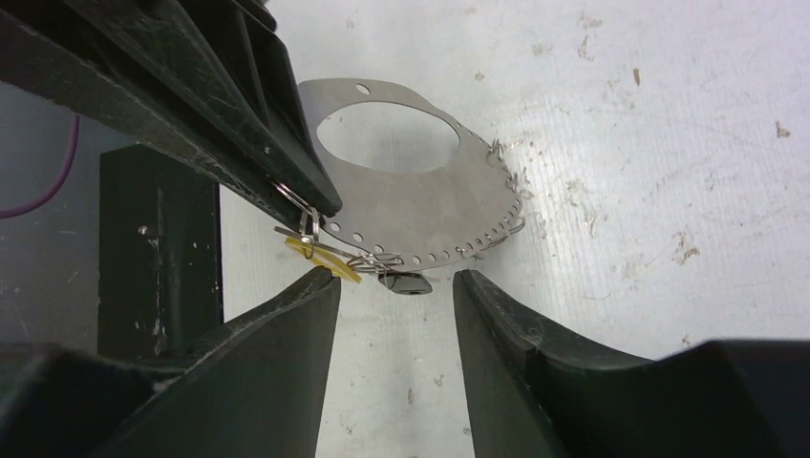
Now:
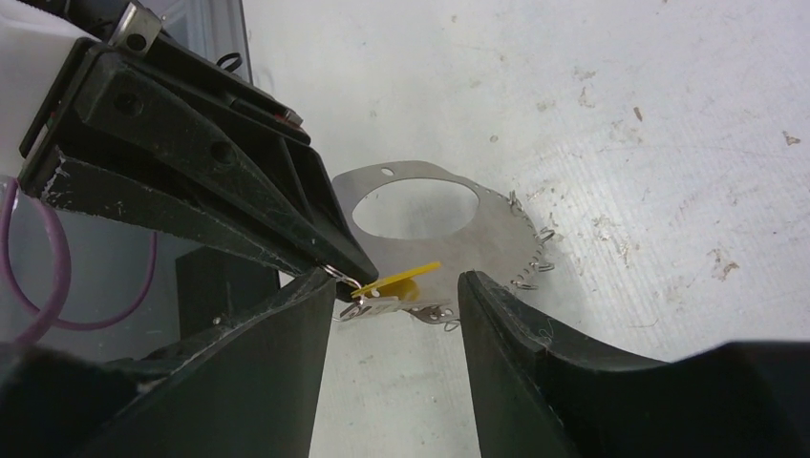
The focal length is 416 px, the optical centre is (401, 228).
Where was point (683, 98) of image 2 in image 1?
[686, 68]
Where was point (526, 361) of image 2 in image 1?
on the gripper
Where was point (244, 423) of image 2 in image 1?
on the gripper
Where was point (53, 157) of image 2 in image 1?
moved
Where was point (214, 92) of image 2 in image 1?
moved
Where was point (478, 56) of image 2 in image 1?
out of view
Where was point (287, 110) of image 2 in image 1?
out of view
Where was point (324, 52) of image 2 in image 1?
out of view
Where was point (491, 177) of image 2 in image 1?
[469, 119]
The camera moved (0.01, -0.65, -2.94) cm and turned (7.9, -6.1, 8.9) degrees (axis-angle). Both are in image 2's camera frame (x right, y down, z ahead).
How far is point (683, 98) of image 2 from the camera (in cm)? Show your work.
Match in image 1: (686, 68)
Lens distortion: small
With the camera's turn undone = (686, 68) rotated by (-7.9, 6.1, -8.9) degrees = (713, 75)
Parallax in x = 713 - 683 = 30 px
Pixels from centre = 713 - 401 = 312 px
Depth = (focal length × move right - pixels from centre × move ahead) / parallax = (416 × 0.01 - 312 × (-2.94)) / 30 = (4.16 - (-917.28)) / 30 = 921.44 / 30 = 30.7 cm
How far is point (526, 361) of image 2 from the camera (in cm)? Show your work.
Match in image 1: it moves with the camera, so can't triangulate
Depth ≈ 7.2 cm
